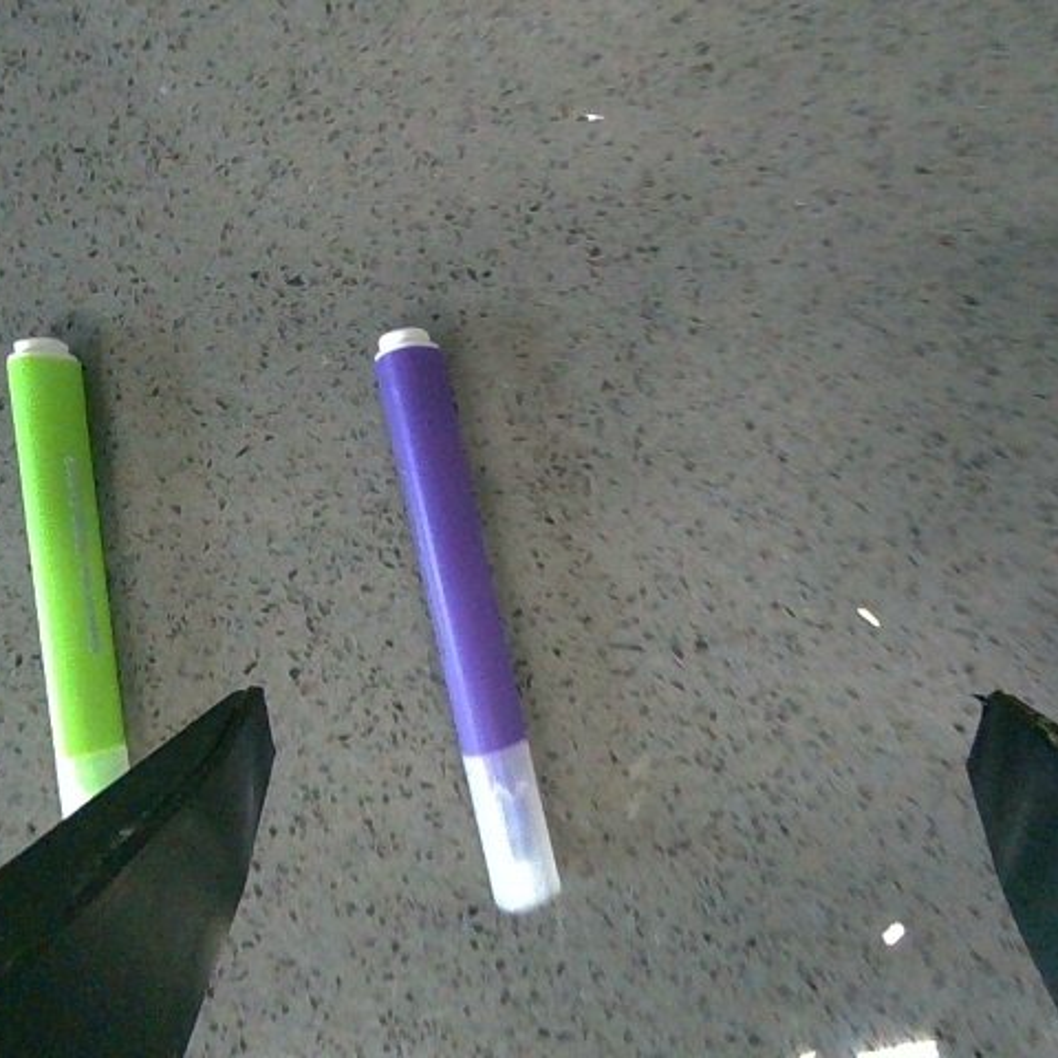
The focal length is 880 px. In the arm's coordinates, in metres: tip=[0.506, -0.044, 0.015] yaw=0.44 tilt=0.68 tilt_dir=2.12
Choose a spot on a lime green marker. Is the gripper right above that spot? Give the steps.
Lime green marker: at (45, 375)
Where the gripper would land: (603, 704)
Error right in the picture ≈ -0.127 m
Error up in the picture ≈ 0.071 m
Picture right, in the arm's axes = (cos(yaw), sin(yaw)) = (cos(0.44), sin(0.44)) = (0.905, 0.426)
Picture up, in the arm's axes = (-sin(yaw), cos(yaw)) = (-0.426, 0.905)
Move = error right · picture right + error up · picture up = -0.127 · (0.905, 0.426) + 0.071 · (-0.426, 0.905) = (-0.145, 0.010) m
New position = tip + move = (0.506, -0.044) + (-0.145, 0.010) = (0.361, -0.034) m
Length of the move = √((-0.145)² + 0.010²) = 0.145 m
Lined up (within 0.02 m)? 0.145 ≥ 0.02, so no
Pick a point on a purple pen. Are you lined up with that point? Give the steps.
Purple pen: at (413, 380)
Where the gripper would land: (603, 704)
Error right in the picture ≈ -0.042 m
Error up in the picture ≈ 0.070 m
Picture right, in the arm's axes = (cos(yaw), sin(yaw)) = (cos(0.44), sin(0.44)) = (0.905, 0.426)
Picture up, in the arm's axes = (-sin(yaw), cos(yaw)) = (-0.426, 0.905)
Move = error right · picture right + error up · picture up = -0.042 · (0.905, 0.426) + 0.070 · (-0.426, 0.905) = (-0.068, 0.045) m
New position = tip + move = (0.506, -0.044) + (-0.068, 0.045) = (0.438, 0.001) m
Length of the move = √((-0.068)² + 0.045²) = 0.082 m
Lined up (within 0.02 m)? 0.082 ≥ 0.02, so no
